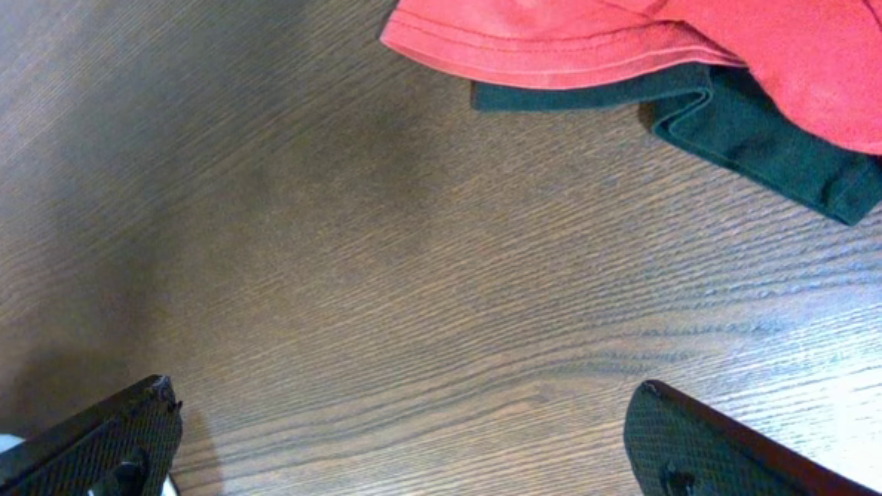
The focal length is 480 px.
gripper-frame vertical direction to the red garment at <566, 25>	up
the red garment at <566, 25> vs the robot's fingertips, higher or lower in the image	higher
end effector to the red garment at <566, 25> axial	14.8 cm
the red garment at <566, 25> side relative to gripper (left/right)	right
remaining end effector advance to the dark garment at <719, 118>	11.4 cm
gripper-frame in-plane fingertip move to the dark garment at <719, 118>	right by 12.1 cm and up by 3.3 cm
